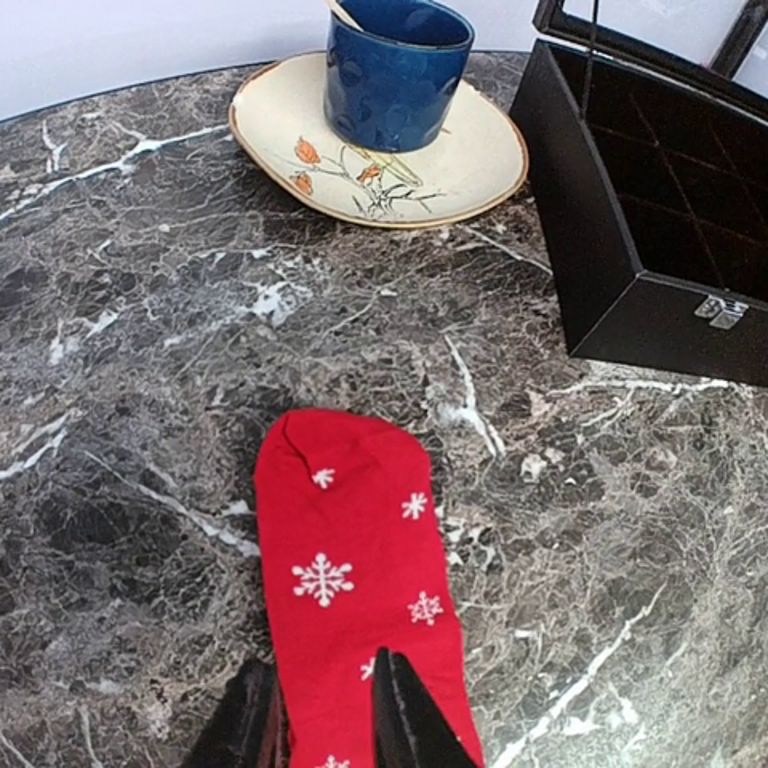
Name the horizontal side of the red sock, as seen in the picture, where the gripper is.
left
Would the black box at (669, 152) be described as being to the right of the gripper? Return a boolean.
true
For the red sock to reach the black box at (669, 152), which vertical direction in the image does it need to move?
up
